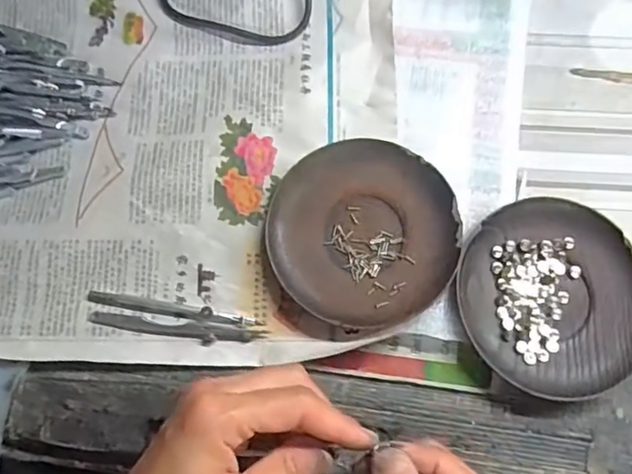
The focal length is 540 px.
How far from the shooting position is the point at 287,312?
1.120 feet

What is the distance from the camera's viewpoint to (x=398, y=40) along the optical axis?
38.7cm

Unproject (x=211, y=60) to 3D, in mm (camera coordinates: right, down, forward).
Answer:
(-74, -124, 380)

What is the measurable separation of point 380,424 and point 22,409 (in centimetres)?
20.8

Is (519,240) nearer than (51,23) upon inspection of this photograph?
Yes

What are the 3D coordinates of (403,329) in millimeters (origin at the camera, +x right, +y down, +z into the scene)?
(52, 55, 327)

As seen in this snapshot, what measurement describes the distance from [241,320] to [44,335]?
0.397ft

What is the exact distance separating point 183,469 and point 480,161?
257 mm

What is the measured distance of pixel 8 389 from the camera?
0.323 meters

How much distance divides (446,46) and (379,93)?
0.214 ft

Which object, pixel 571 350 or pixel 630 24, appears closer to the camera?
pixel 571 350

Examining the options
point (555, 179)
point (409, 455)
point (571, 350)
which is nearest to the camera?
point (409, 455)

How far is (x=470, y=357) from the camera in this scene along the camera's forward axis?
0.337m

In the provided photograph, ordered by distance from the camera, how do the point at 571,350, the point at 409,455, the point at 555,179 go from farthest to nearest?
the point at 555,179 > the point at 571,350 > the point at 409,455

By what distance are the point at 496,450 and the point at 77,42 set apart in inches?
15.21

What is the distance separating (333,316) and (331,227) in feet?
0.186

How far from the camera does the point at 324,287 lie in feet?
1.098

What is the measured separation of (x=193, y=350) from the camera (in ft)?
1.098

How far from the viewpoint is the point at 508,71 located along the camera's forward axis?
1.233 ft

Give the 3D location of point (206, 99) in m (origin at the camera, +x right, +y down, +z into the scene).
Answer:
(-0.075, -0.095, 0.372)

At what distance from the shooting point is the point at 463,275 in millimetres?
334

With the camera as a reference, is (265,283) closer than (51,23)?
Yes

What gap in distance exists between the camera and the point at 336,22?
0.378 metres
